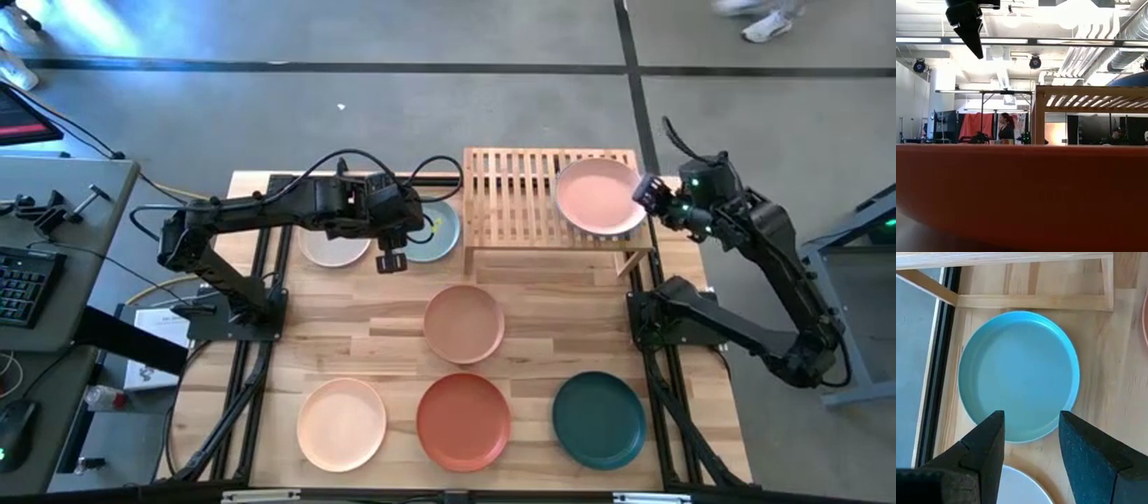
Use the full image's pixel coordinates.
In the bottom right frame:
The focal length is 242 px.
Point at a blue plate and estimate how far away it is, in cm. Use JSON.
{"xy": [1019, 374], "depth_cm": 35.9}
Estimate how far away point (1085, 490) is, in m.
0.078
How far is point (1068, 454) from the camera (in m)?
0.093
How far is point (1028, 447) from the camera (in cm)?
34.9
